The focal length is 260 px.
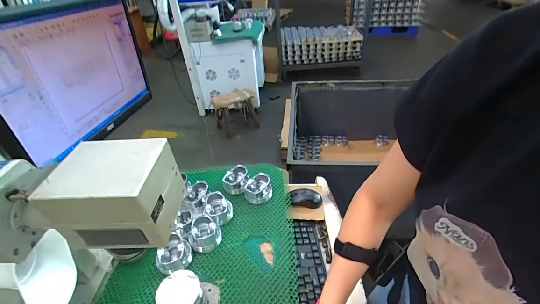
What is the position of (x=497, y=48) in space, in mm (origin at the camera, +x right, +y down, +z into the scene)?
(179, -81, 205)

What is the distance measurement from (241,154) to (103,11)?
70.77 inches

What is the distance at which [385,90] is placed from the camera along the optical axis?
1516 mm

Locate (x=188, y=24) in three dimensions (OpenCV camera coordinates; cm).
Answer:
(-59.8, -93.9, 192.4)

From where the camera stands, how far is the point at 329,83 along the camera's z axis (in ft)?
5.042

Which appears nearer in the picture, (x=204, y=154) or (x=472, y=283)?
(x=472, y=283)

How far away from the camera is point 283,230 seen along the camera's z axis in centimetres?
69.0

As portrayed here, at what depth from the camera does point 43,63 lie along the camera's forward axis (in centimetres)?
48.7

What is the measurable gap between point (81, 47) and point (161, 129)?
1858mm

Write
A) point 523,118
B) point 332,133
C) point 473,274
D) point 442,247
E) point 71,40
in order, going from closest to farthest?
point 523,118 → point 473,274 → point 442,247 → point 71,40 → point 332,133

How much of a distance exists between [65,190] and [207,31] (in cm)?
187.0

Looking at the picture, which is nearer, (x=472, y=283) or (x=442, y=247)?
(x=472, y=283)

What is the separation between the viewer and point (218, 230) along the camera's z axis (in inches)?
26.87

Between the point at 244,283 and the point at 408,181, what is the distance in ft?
1.358

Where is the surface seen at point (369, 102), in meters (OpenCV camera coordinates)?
(0.594, -0.296, 1.552)

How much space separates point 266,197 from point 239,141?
1.600 metres

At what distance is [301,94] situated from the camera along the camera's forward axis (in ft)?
5.177

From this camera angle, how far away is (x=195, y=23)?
1873 millimetres

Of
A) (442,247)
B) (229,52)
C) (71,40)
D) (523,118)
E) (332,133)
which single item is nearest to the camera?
(523,118)

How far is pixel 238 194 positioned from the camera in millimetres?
784

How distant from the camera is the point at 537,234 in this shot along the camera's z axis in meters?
0.189

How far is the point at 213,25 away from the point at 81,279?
202.9 cm

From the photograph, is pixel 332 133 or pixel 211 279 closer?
pixel 211 279
